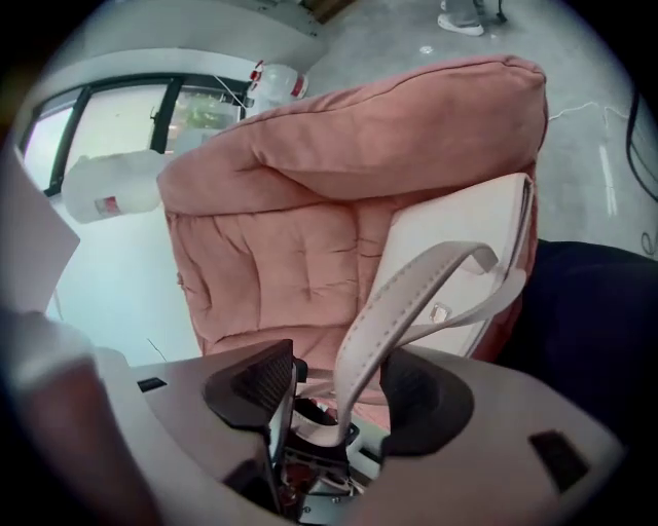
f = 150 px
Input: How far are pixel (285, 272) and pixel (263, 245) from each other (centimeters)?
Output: 9.7
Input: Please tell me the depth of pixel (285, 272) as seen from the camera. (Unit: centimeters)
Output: 42.9
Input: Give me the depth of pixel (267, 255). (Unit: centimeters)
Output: 40.5
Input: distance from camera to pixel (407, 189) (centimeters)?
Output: 24.2
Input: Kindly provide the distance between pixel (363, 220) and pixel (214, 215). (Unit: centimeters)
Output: 38.5
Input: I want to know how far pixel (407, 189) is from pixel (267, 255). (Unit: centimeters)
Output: 36.4
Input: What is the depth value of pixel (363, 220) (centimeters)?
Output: 38.2
